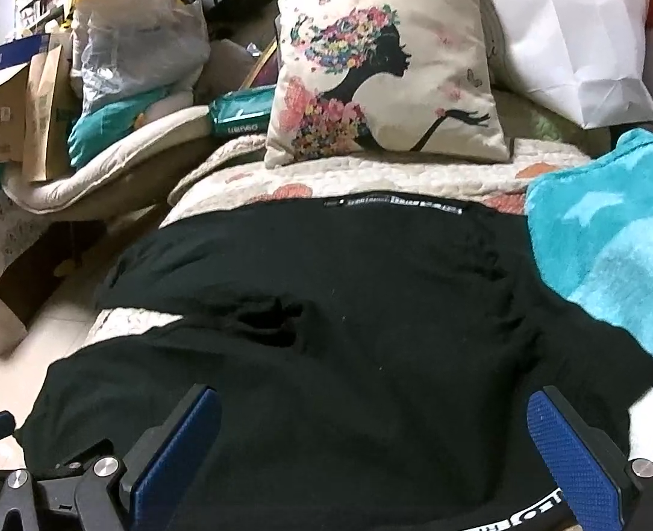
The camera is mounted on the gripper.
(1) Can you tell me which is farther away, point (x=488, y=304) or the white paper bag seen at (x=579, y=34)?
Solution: The white paper bag seen at (x=579, y=34) lies farther out.
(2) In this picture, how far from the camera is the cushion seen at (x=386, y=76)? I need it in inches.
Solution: About 19.0 inches.
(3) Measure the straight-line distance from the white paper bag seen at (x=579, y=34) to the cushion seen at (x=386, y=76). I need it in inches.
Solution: approx 12.4 inches
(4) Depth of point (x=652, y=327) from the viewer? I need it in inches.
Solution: Close to 5.9 inches.
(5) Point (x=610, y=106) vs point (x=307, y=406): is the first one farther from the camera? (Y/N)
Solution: Y
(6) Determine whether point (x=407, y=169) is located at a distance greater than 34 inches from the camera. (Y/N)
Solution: N
